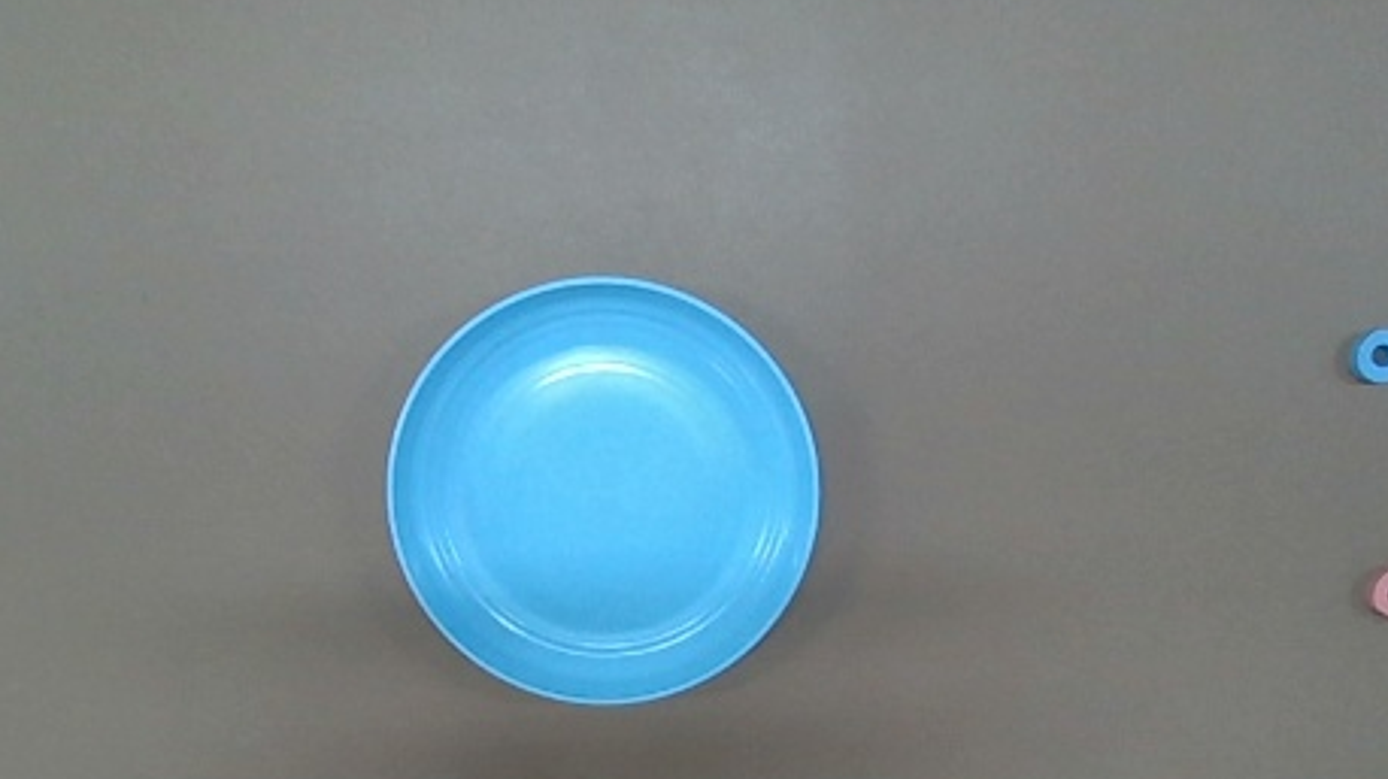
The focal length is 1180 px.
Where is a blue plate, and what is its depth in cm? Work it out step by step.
Pixel: (601, 492)
Edges: (386, 491), (819, 491)
Size in the image = 819 − 386 = 433 px
Physical size ≈ 19.8 cm
Depth = focal length × physical size ÷ size in the image = 1180 × 19.8 ÷ 433 = 54.0 cm
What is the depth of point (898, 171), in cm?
53.6
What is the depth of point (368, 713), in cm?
58.0
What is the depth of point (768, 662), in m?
0.576
